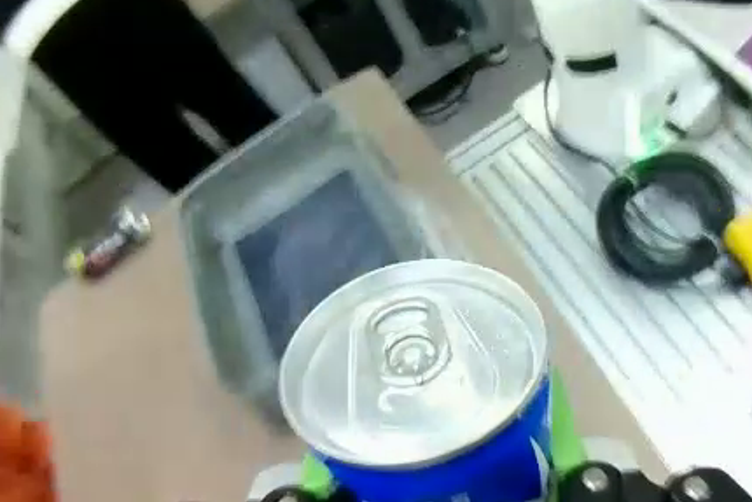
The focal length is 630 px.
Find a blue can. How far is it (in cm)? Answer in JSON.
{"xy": [415, 375], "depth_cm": 11.6}
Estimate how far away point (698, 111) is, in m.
0.717
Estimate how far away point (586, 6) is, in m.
0.580
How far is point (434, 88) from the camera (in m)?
1.999
